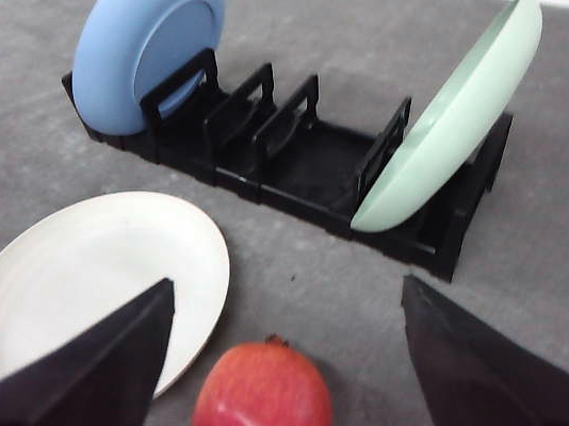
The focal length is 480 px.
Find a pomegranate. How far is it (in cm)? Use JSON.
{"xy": [263, 389], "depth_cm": 25.0}
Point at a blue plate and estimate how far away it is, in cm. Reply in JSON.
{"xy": [157, 14], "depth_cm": 39.1}
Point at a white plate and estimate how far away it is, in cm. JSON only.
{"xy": [85, 259], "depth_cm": 41.3}
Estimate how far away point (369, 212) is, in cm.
30.1
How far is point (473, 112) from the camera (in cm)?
25.8
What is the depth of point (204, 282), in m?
0.373
